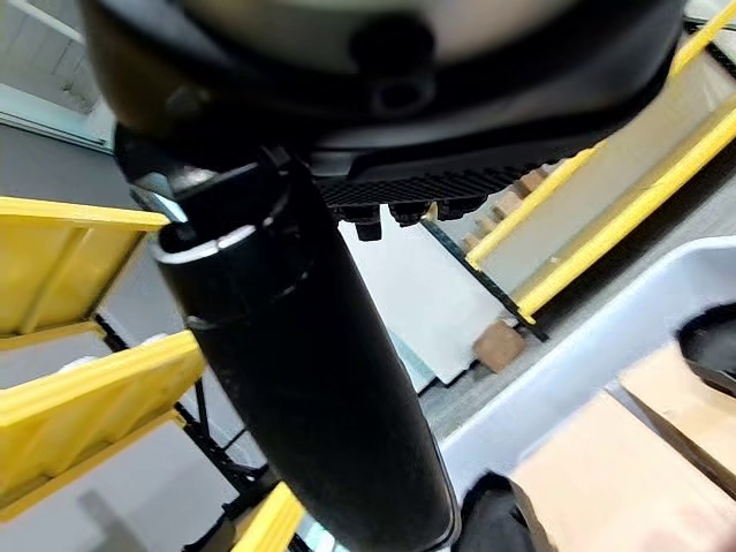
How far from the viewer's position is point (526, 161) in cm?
7.0

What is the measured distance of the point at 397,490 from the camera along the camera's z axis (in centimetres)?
7.7

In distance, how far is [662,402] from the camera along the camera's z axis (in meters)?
0.379

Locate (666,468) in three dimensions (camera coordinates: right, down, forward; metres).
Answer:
(0.277, 0.179, 0.315)

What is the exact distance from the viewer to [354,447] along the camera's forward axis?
0.225ft

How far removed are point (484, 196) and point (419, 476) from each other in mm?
72

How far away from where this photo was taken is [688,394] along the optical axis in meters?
0.364

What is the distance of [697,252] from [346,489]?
0.572 metres

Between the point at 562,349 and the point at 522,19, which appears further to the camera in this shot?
the point at 562,349

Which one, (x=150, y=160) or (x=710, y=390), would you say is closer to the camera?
(x=150, y=160)

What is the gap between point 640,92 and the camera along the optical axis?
6.1 cm

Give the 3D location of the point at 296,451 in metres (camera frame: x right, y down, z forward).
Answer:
(-0.014, 0.034, 0.067)

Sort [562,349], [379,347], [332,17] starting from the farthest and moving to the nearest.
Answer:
1. [562,349]
2. [379,347]
3. [332,17]

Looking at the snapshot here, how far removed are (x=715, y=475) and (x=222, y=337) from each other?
43.1 centimetres

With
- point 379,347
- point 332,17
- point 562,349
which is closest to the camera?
point 332,17

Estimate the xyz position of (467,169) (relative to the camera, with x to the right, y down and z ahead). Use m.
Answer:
(0.020, -0.022, 0.072)

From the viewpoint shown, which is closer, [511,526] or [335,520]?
[335,520]

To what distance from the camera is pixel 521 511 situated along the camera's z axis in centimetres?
38.9

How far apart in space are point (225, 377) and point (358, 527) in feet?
0.160

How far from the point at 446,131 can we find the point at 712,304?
592 mm

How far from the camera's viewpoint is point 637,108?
0.215 feet

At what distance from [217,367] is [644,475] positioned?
0.433 m

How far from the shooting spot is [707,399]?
342 millimetres
